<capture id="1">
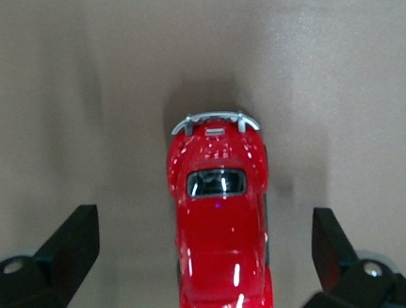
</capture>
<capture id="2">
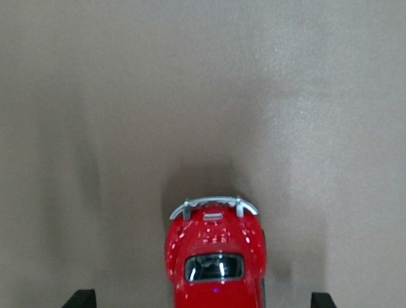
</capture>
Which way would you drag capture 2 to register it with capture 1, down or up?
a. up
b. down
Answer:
a
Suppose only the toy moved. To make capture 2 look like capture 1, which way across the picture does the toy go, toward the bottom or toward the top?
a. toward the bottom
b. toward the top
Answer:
b
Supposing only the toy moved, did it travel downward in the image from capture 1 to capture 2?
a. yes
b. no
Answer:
a
